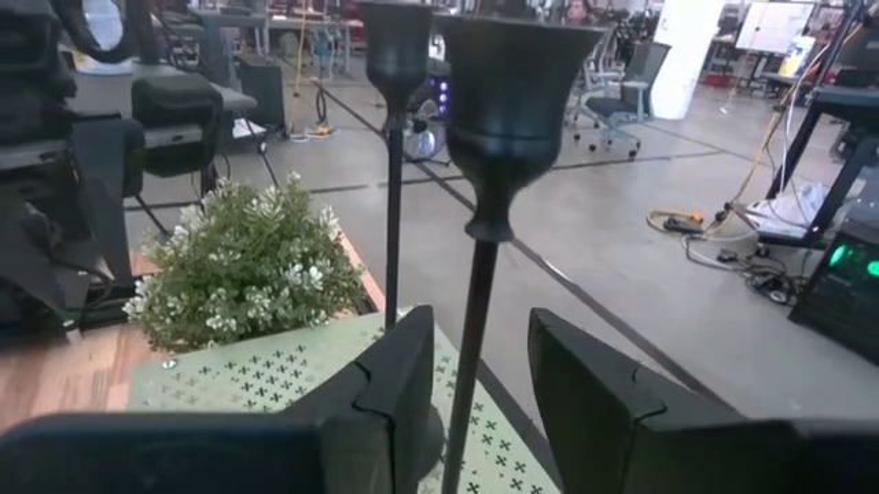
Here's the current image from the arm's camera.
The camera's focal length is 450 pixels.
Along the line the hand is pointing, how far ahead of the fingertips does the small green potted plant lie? 8.9 in in the pointing direction.
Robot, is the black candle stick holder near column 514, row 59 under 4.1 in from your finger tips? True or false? true
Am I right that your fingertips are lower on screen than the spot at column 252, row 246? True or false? True.
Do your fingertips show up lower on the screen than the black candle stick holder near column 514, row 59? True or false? True.
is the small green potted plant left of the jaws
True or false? true
